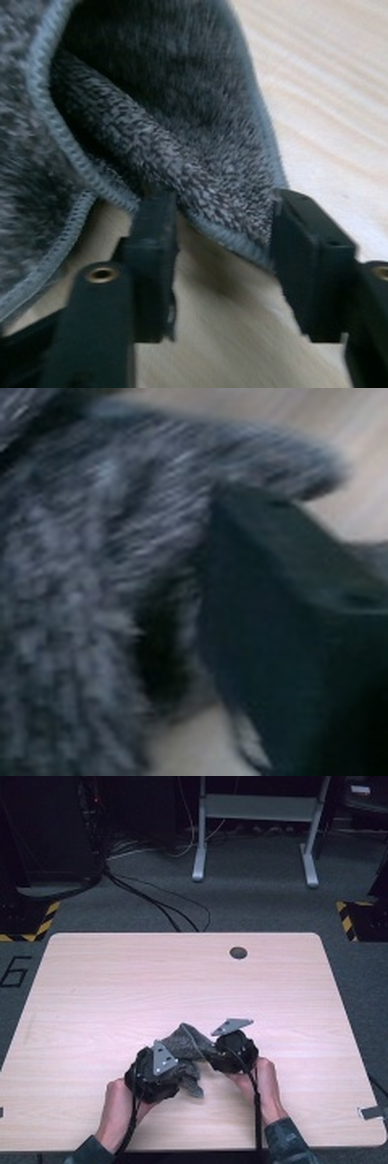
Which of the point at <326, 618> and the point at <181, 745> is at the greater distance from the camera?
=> point at <181, 745>
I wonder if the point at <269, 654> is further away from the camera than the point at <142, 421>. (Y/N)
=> N
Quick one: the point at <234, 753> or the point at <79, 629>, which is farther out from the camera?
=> point at <234, 753>
